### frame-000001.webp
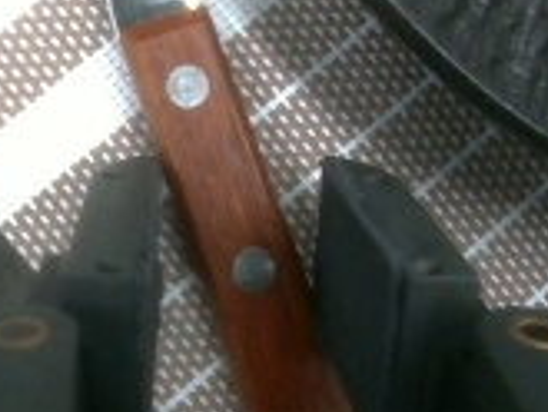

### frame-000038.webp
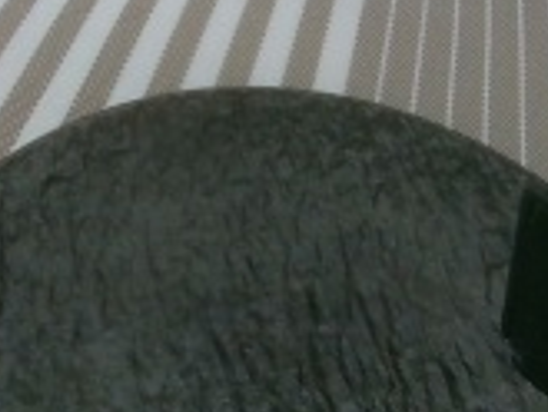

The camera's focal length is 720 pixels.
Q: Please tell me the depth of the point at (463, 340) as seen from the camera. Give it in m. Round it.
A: The range from the camera to the point at (463, 340) is 0.19 m.
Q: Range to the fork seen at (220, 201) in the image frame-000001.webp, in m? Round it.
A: From where the picture was taken, the fork seen at (220, 201) in the image frame-000001.webp is about 0.09 m away.
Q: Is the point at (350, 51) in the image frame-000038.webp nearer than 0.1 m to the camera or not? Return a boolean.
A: false
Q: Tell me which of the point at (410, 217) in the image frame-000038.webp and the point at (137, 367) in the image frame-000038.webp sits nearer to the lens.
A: Of the point at (410, 217) in the image frame-000038.webp and the point at (137, 367) in the image frame-000038.webp, nearest the camera position is the point at (137, 367) in the image frame-000038.webp.
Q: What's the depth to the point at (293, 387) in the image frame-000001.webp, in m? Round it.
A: The range from the camera to the point at (293, 387) in the image frame-000001.webp is 0.09 m.
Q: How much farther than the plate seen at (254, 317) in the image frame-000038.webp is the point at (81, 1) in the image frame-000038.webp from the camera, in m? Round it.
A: The difference in camera distance, the point at (81, 1) in the image frame-000038.webp minus the plate seen at (254, 317) in the image frame-000038.webp, is 0.08 m.
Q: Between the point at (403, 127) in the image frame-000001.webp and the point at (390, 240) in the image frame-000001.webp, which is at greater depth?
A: Comparing the point at (390, 240) in the image frame-000001.webp and the point at (403, 127) in the image frame-000001.webp, the more distant object is the point at (403, 127) in the image frame-000001.webp.
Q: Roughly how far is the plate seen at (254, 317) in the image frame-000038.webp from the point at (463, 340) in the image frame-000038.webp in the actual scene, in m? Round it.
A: The point at (463, 340) in the image frame-000038.webp lies at a distance from the plate seen at (254, 317) in the image frame-000038.webp of about 0.05 m.
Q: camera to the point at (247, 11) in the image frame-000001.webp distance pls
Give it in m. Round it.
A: The point at (247, 11) in the image frame-000001.webp has a depth from the camera of 0.11 m.
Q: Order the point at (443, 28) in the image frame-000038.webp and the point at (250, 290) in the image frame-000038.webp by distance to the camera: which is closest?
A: Out of the point at (443, 28) in the image frame-000038.webp and the point at (250, 290) in the image frame-000038.webp, closest to the camera is the point at (250, 290) in the image frame-000038.webp.
